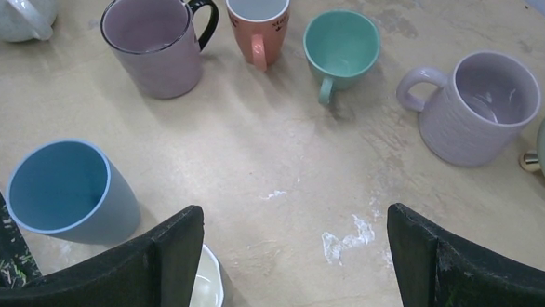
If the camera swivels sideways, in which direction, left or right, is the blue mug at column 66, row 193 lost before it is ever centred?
Right.
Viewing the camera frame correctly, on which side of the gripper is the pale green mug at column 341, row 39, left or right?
Right.
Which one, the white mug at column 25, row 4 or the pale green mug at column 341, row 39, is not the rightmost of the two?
The white mug.
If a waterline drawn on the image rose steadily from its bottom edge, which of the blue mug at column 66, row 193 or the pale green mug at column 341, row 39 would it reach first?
The blue mug.
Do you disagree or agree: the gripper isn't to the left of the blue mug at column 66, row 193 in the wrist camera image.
Agree.
